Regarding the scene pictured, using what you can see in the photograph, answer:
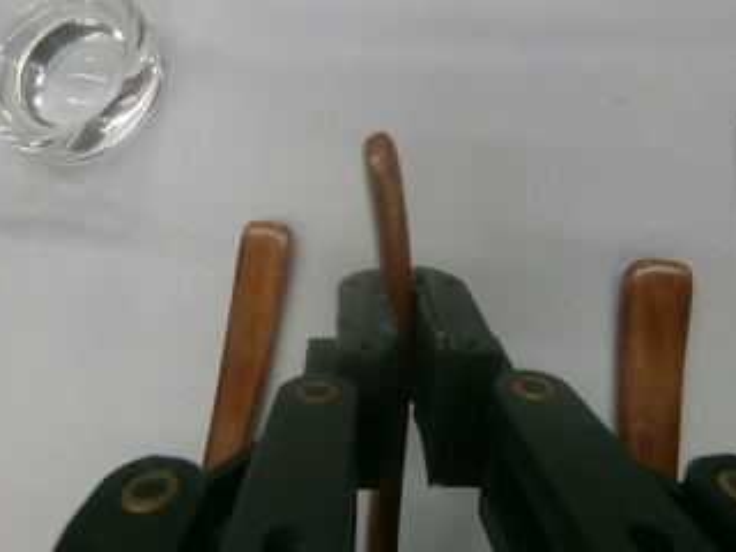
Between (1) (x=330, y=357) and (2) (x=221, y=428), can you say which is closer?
(1) (x=330, y=357)

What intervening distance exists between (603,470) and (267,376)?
0.344ft

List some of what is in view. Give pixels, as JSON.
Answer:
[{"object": "wooden spoon", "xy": [387, 208]}]

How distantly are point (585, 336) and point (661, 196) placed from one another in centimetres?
4.5

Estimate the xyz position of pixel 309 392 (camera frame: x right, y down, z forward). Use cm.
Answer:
(-0.8, 1.6, 7.1)

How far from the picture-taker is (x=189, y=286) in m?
0.156

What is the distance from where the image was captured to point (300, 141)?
0.162 m

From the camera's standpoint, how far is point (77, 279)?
16.4 cm

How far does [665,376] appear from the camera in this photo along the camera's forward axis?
0.124m

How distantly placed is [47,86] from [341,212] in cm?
11.4

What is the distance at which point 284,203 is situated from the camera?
0.517ft

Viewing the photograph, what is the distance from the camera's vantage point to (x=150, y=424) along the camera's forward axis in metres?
0.148

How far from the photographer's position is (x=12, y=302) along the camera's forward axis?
0.544ft

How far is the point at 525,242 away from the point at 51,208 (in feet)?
0.523

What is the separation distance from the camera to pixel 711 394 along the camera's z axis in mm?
126

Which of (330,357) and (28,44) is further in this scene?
(28,44)

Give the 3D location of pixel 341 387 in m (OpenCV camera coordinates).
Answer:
(-0.004, 0.016, 0.071)

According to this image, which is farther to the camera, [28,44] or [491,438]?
[28,44]
